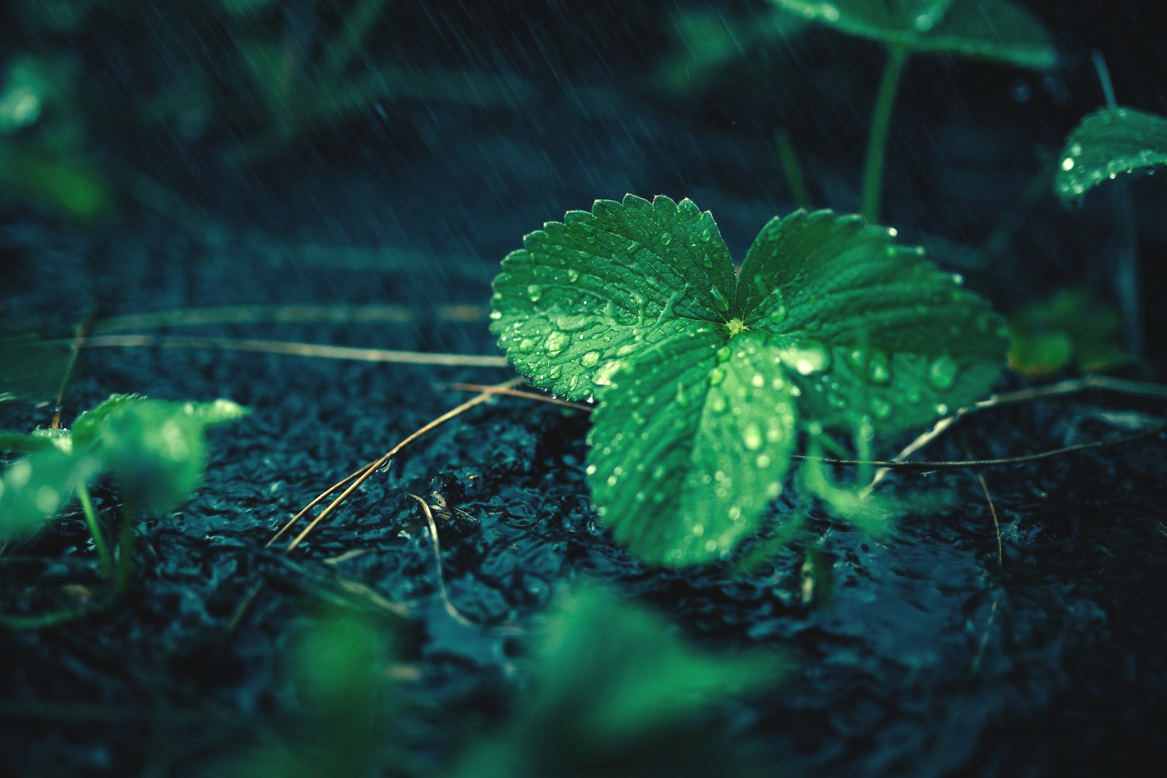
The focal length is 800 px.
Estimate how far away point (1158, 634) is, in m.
0.11
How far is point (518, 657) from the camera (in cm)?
10.9
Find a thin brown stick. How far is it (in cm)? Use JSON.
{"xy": [296, 349], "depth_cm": 18.1}
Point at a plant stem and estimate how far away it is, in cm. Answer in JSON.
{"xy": [881, 129], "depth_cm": 18.5}
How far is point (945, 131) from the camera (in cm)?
26.2
